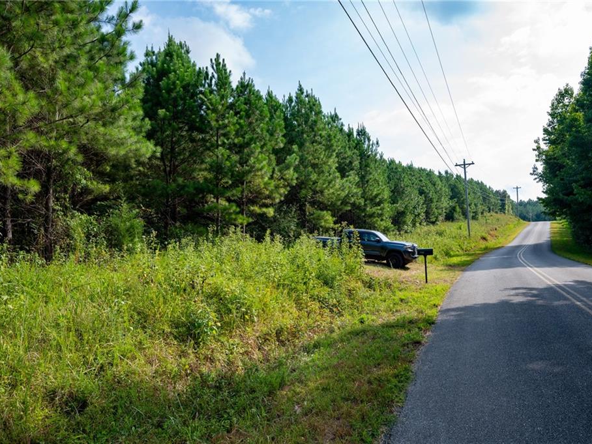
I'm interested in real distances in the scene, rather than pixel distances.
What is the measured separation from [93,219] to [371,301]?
8594 millimetres

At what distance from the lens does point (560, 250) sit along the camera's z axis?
26.9 meters

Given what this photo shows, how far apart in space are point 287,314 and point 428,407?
3833mm

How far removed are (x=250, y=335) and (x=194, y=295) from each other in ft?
4.24

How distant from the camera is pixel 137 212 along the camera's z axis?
33.8ft

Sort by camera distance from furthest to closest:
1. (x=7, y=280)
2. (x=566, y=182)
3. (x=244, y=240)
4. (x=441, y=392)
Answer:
(x=566, y=182) → (x=244, y=240) → (x=7, y=280) → (x=441, y=392)

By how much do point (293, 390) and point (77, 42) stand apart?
808 centimetres

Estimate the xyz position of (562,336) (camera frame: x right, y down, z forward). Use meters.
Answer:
(4.34, 1.87, 5.14)

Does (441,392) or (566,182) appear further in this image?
(566,182)

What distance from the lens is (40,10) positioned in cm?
600

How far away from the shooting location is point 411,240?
78.5 feet

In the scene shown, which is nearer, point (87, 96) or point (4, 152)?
point (4, 152)

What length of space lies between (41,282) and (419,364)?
19.6ft

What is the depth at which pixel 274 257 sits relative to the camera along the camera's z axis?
28.3ft

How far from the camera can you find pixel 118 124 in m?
7.66

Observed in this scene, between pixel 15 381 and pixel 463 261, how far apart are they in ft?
70.1

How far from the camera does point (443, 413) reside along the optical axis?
322cm

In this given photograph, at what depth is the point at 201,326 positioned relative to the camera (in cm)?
521

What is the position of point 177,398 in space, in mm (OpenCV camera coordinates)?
(-1444, 2139, 3843)

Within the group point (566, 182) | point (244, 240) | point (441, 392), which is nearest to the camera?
point (441, 392)

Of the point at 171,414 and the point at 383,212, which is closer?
the point at 171,414

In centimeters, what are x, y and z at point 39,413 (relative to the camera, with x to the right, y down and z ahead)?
(-258, 192, 318)

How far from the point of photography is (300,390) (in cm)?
402
